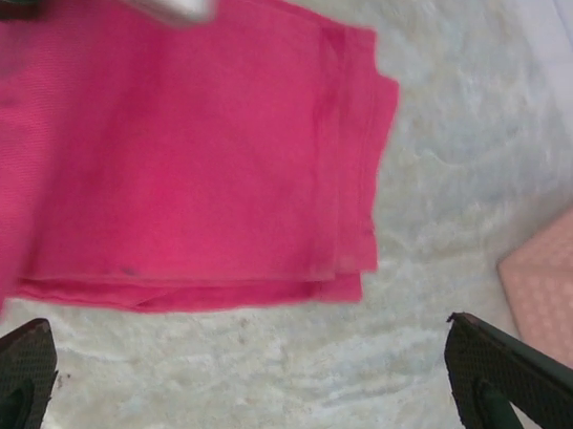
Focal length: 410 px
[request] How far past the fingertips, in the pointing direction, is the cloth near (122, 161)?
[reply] 0.181 meters
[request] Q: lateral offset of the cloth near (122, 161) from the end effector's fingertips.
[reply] 0.081 meters left
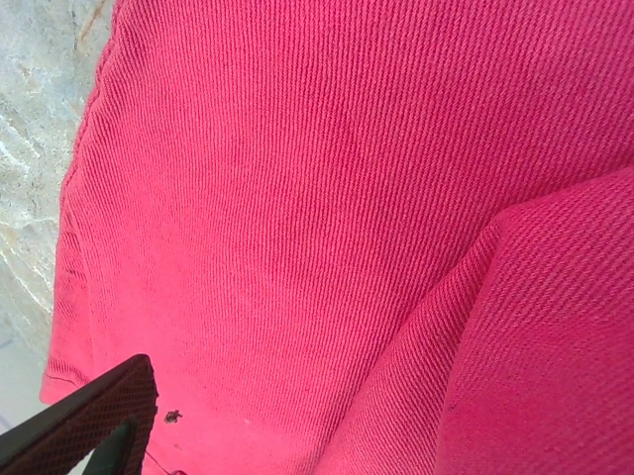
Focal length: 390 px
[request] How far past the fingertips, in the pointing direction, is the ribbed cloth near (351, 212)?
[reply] 0.034 meters
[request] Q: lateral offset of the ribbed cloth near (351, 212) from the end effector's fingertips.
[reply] 0.008 meters right
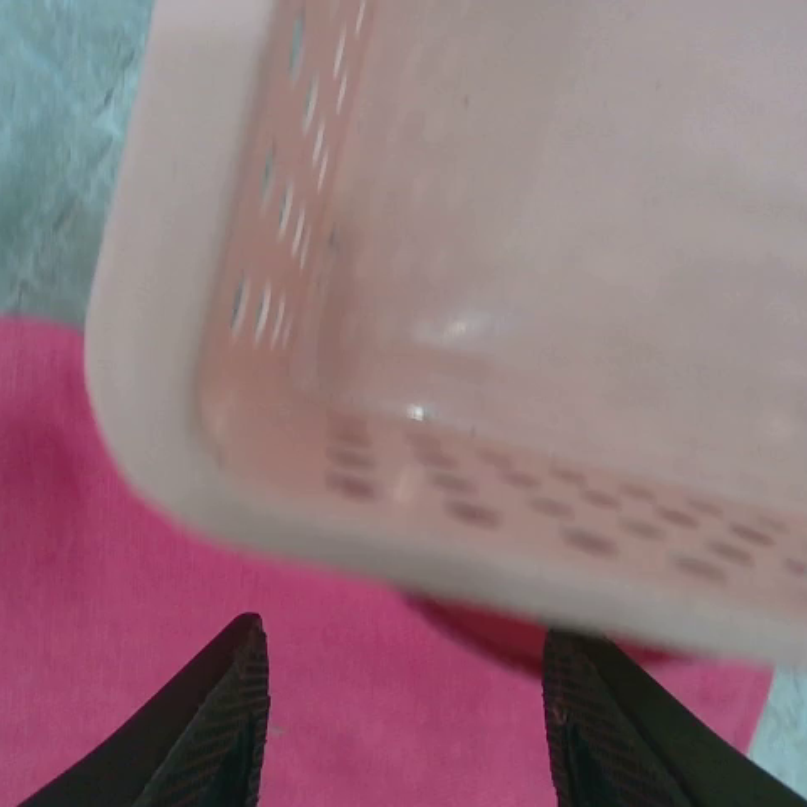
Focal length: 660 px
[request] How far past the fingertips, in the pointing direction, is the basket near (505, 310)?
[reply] 0.068 meters
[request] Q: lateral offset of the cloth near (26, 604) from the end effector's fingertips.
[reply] 0.081 meters left
